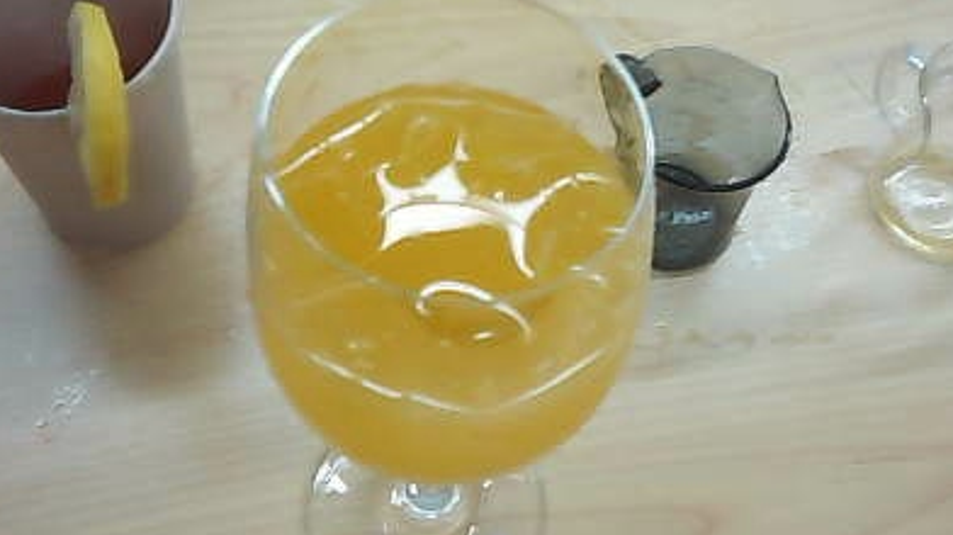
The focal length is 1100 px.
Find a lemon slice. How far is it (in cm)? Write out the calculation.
Pixel: (98, 98)
Edges: (98, 6), (98, 207)
Size in pixels = 207 - 6 = 201 px
Real size ≈ 5.2 cm
Depth = focal length * real size / size in pixels = 1100 * 5.2 / 201 = 28.5 cm
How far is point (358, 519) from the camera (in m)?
0.34
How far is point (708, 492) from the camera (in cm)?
35.6
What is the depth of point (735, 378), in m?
0.38
